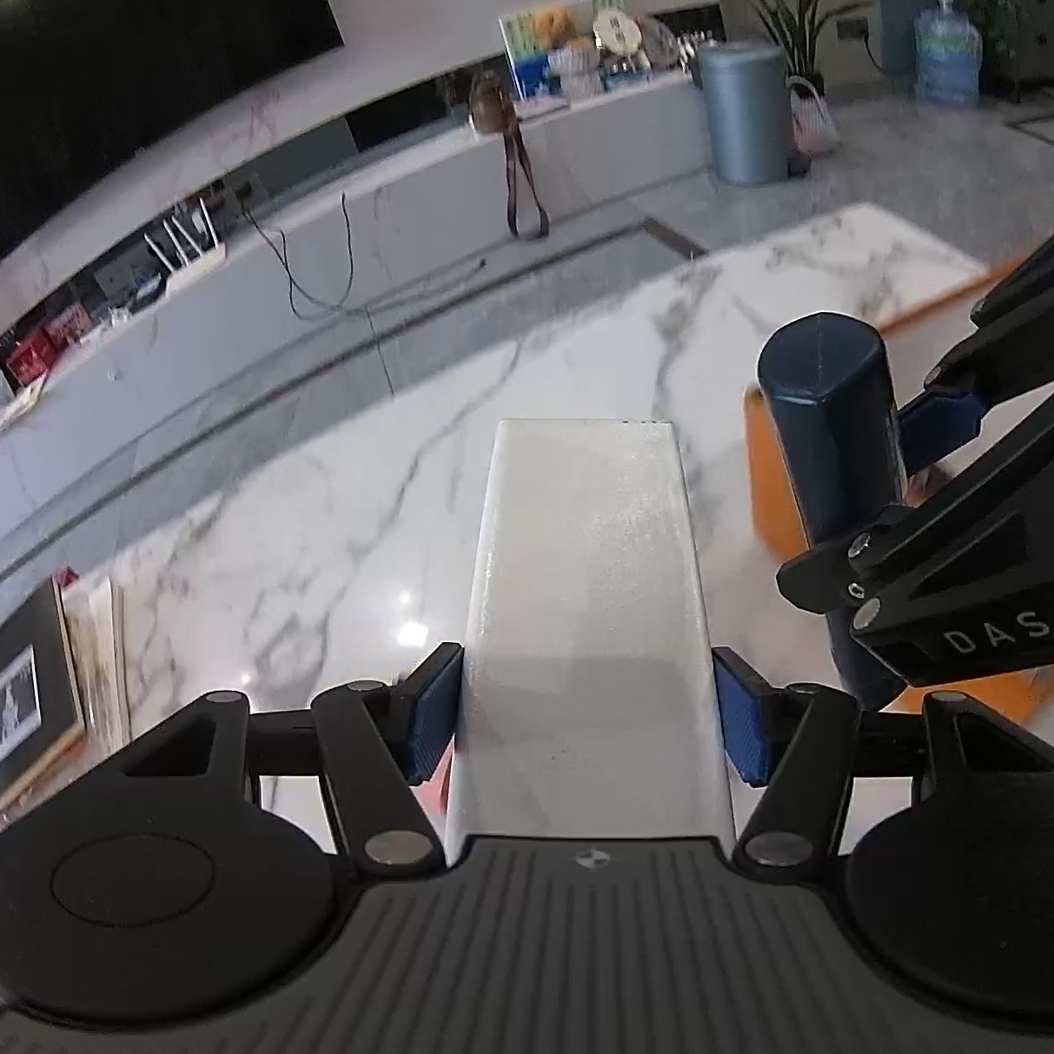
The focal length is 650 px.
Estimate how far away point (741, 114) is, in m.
1.48
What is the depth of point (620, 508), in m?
0.17
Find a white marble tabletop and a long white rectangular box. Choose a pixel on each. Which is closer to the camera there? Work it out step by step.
White marble tabletop: pixel (346, 532), depth ≈ 49.5 cm
Long white rectangular box: pixel (589, 620), depth ≈ 14.4 cm
Comparison: 14.4 < 49.5
Answer: long white rectangular box
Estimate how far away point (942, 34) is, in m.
1.69
